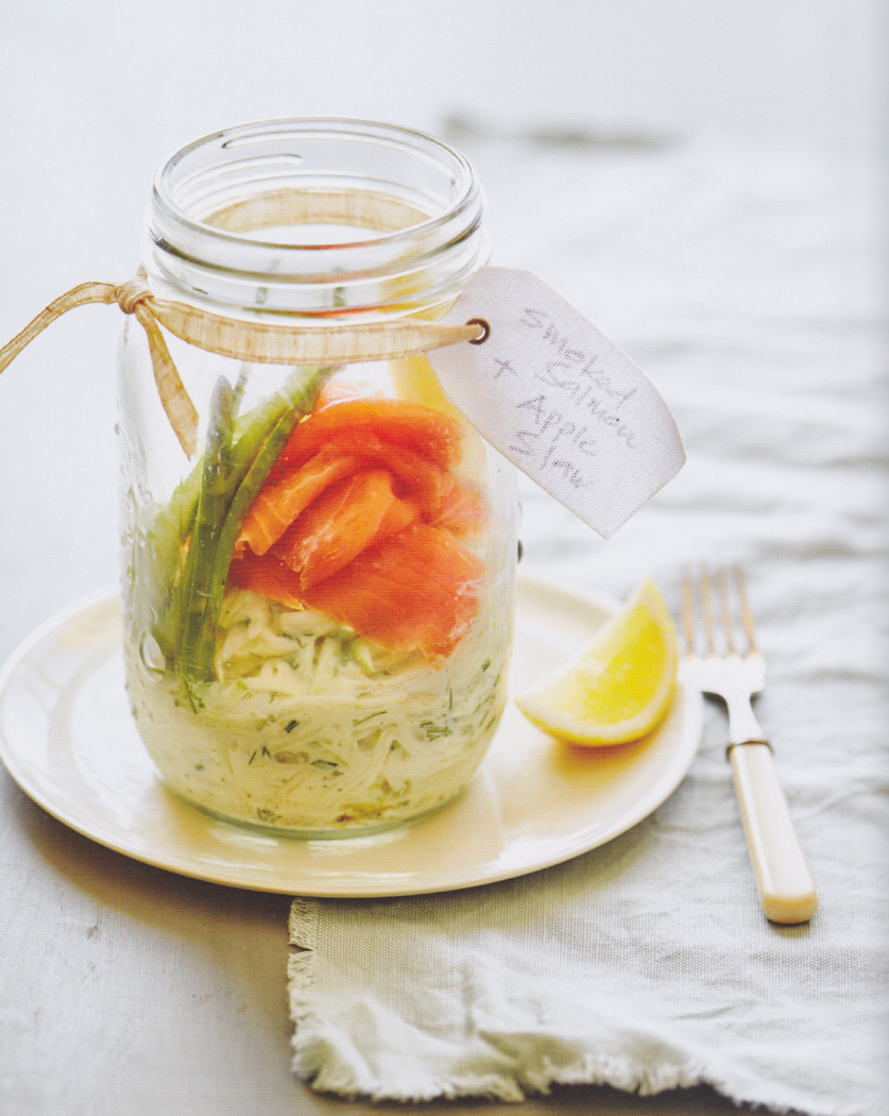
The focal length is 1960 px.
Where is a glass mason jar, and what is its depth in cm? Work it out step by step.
Position in the image: (319, 505)
Opposite edges: (308, 119), (319, 833)
Size in pixels = sqrt((319 - 308)^2 + (833 - 119)^2) = 714 px
Real size: about 14.6 cm
Depth = focal length * real size / size in pixels = 1960 * 14.6 / 714 = 40.1 cm
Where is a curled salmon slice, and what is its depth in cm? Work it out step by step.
Position in the image: (386, 589)
Opposite edges: (229, 580), (478, 594)
Size in pixels = sqrt((478 - 229)^2 + (594 - 580)^2) = 249 px
Real size: about 5.0 cm
Depth = focal length * real size / size in pixels = 1960 * 5.0 / 249 = 39.4 cm
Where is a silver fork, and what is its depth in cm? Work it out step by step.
Position in the image: (748, 741)
Opposite edges: (701, 571), (795, 922)
Size in pixels = sqrt((795 - 701)^2 + (922 - 571)^2) = 363 px
Real size: about 8.3 cm
Depth = focal length * real size / size in pixels = 1960 * 8.3 / 363 = 44.8 cm
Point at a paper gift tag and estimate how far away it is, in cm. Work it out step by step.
Position in the image: (559, 400)
Opposite edges: (463, 292), (648, 497)
Size in pixels = sqrt((648 - 463)^2 + (497 - 292)^2) = 276 px
Real size: about 5.5 cm
Depth = focal length * real size / size in pixels = 1960 * 5.5 / 276 = 39.1 cm
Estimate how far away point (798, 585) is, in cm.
54.2
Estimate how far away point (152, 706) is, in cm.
42.1
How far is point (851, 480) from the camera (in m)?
0.593
